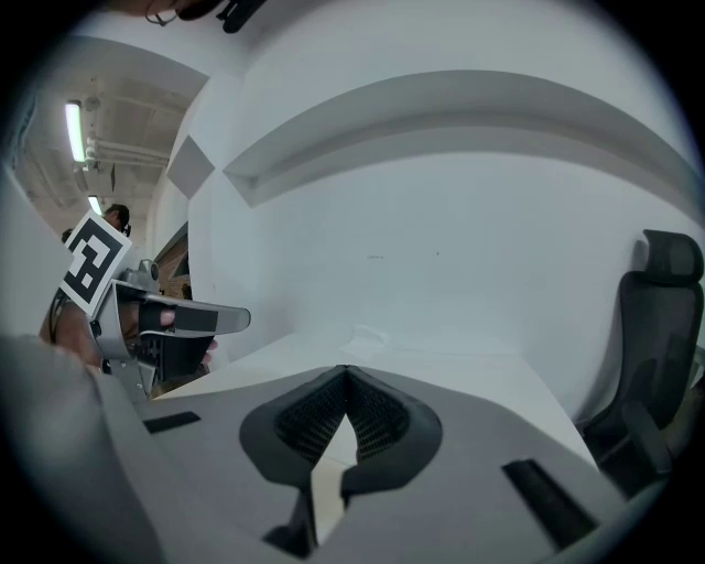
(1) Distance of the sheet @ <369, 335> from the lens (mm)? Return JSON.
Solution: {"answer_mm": 505}
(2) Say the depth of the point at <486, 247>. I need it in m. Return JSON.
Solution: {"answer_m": 0.352}
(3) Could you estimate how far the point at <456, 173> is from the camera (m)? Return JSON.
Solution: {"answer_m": 0.355}
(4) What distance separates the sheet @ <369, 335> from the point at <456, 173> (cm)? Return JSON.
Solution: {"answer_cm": 53.2}
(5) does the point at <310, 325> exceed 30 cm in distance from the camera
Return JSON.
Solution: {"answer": true}
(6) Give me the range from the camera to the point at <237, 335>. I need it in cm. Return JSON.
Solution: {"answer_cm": 63.0}
